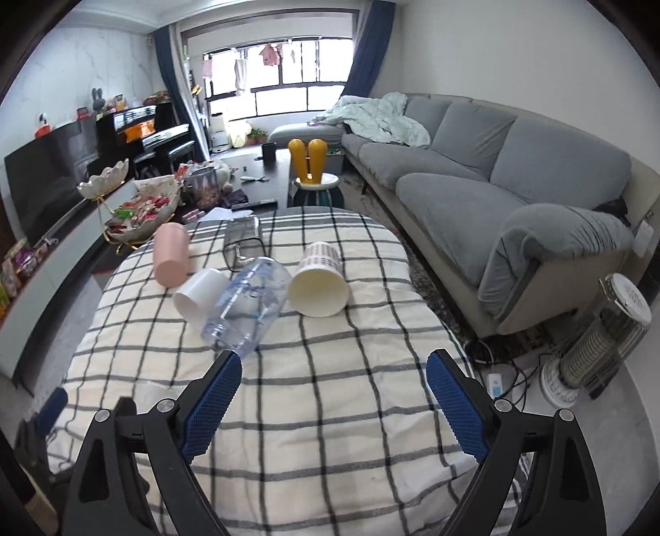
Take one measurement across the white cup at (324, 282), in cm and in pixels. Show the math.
Physical size ≈ 6.6 cm
Opposite edges: (296, 270), (348, 293)
Size in the image = √((348 - 296)² + (293 - 270)²) = 57 px
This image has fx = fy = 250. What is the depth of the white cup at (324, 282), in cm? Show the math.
Depth = focal length × physical size / size in the image = 250 × 6.6 / 57 = 28.9 cm
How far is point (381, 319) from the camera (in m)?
0.314
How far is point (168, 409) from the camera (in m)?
0.064
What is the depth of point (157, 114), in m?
2.041
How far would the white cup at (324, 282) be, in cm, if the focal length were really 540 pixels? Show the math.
Depth = focal length × physical size / size in the image = 540 × 6.6 / 57 = 62.5 cm
